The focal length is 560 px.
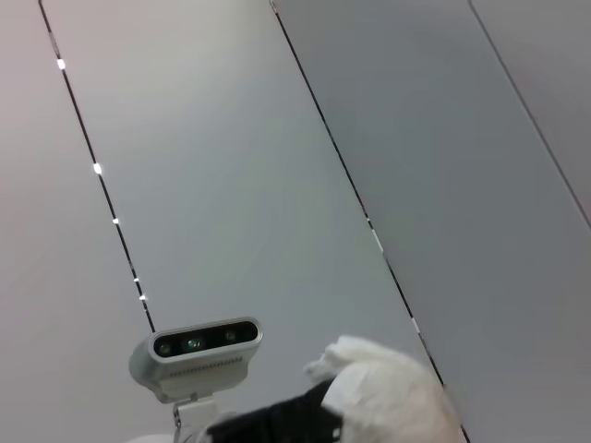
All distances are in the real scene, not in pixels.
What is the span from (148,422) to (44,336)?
194mm

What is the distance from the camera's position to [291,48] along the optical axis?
1.068 m

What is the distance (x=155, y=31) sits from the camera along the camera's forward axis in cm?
100.6

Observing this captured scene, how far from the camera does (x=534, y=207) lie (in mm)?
659

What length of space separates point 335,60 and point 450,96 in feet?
0.906

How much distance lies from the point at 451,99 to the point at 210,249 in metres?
0.442

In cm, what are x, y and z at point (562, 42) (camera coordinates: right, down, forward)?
(26.1, -17.9, 56.4)

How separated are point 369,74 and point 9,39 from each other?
1.941 ft

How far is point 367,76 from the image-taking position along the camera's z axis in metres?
0.873

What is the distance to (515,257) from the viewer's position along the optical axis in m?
0.708

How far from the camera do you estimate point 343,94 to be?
954 mm

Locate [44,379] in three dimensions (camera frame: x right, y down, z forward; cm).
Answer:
(-36.3, 22.3, 79.9)

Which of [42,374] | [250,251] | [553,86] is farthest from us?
[250,251]

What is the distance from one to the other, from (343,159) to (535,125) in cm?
43.3

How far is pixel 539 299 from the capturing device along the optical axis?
0.693 metres

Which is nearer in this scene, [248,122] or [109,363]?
[109,363]

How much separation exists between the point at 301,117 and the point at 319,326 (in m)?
0.383

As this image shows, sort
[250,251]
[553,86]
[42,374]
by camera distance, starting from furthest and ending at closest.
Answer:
[250,251]
[42,374]
[553,86]

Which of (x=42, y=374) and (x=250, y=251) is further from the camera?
(x=250, y=251)

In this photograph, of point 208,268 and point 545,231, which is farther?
point 208,268

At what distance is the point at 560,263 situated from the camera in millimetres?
648

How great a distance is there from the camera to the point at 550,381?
28.22 inches

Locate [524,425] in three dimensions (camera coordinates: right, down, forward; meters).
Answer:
(0.310, 0.283, 0.785)
